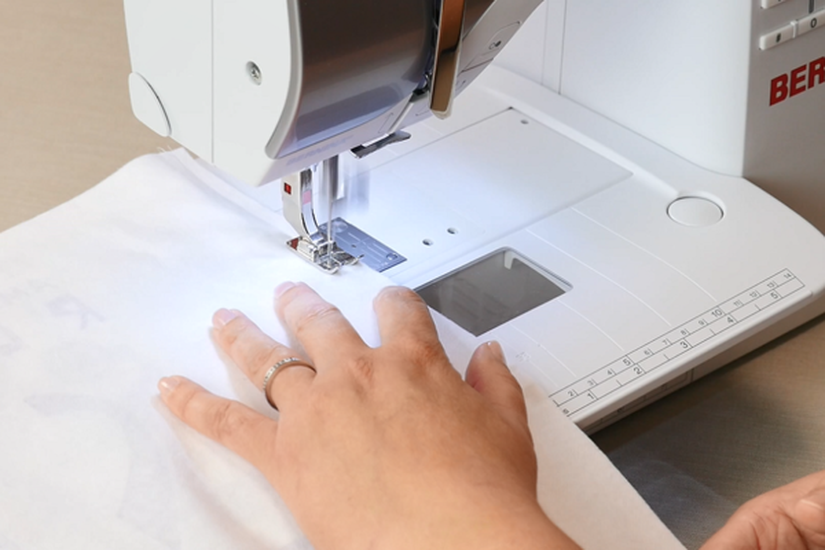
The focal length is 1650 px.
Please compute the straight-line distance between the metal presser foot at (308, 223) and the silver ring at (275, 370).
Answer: 0.086 m
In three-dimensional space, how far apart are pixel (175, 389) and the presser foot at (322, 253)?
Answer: 0.113 m
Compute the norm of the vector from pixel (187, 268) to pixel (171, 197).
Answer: 0.057 m
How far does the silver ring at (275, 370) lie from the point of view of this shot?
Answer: 0.653 m
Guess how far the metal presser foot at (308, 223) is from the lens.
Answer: 0.714 m
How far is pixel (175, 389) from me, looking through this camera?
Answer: 0.652 m
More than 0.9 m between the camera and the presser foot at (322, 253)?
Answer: nope
